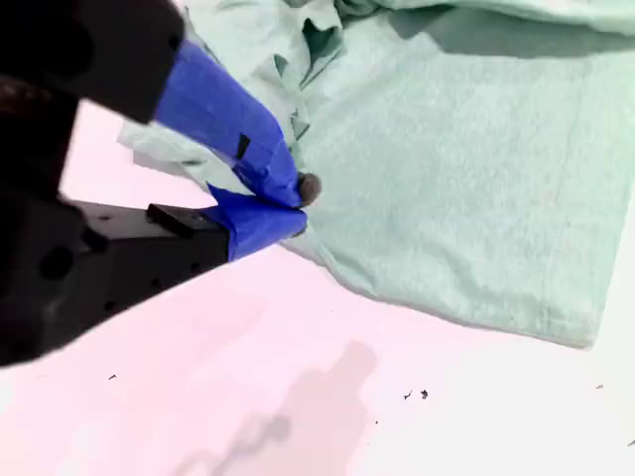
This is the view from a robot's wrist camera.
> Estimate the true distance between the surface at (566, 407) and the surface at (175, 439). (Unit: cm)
Approximately 16 cm
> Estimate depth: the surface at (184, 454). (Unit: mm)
Approximately 184 mm
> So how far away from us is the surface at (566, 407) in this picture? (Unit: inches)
Approximately 5 in
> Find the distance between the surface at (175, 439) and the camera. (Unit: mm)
Approximately 188 mm
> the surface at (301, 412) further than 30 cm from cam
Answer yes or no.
No
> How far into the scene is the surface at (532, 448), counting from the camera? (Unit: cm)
Approximately 13 cm
